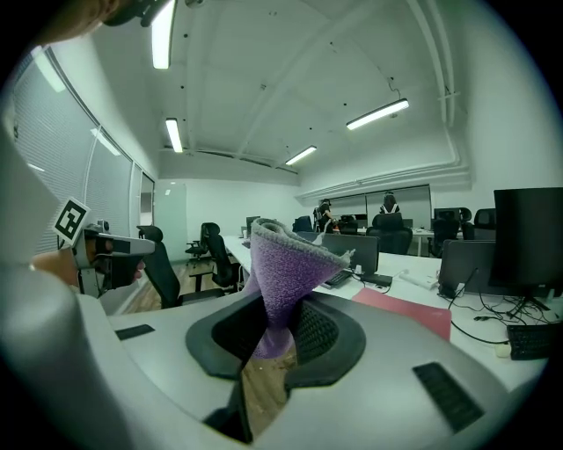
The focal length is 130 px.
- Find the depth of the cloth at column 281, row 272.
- 7 cm
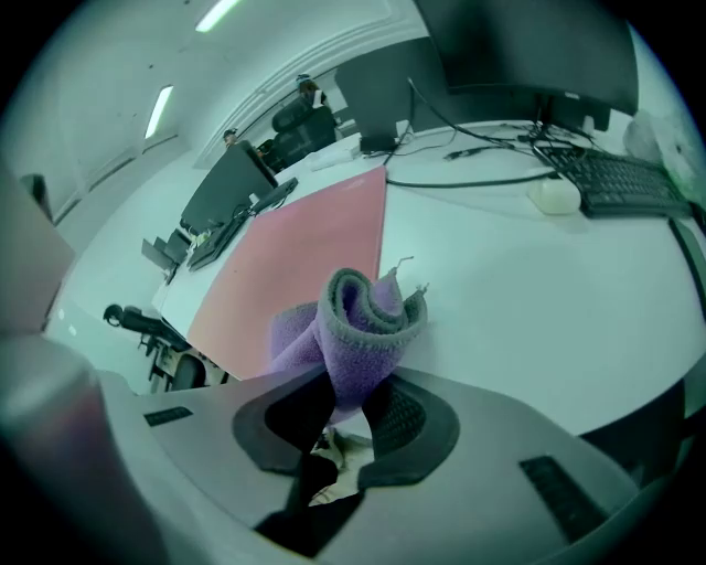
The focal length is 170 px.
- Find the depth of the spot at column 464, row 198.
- 17 cm
